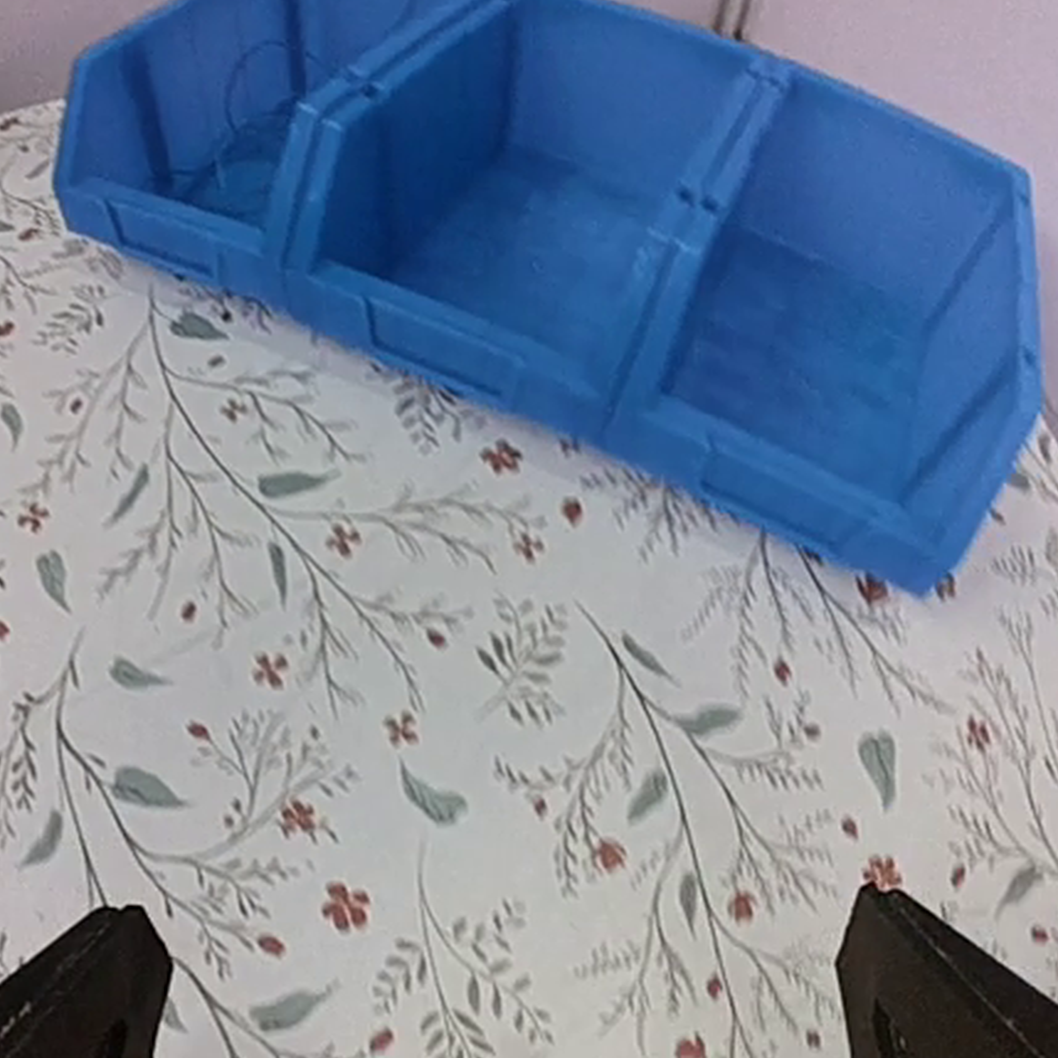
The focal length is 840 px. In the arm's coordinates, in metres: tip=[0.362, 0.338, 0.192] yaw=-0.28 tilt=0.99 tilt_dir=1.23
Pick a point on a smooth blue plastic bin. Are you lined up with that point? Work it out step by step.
Smooth blue plastic bin: pixel (496, 200)
Where the gripper would land if lowered straight down: (454, 978)
Error right in the image ≈ 0.024 m
Error up in the image ≈ 0.394 m
Image right, in the arm's axes = (cos(yaw), sin(yaw)) = (cos(-0.28), sin(-0.28)) = (0.961, -0.276)
Image up, in the arm's axes = (-sin(yaw), cos(yaw)) = (0.276, 0.961)
Move = error right · image right + error up · image up = 0.024 · (0.961, -0.276) + 0.394 · (0.276, 0.961) = (0.132, 0.372) m
Goal = tip + move = (0.362, 0.338) + (0.132, 0.372) = (0.494, 0.710) m
Length of the move = √(0.132² + 0.372²) = 0.395 m
Lined up (within 0.02 m)? 0.395 ≥ 0.02, so no
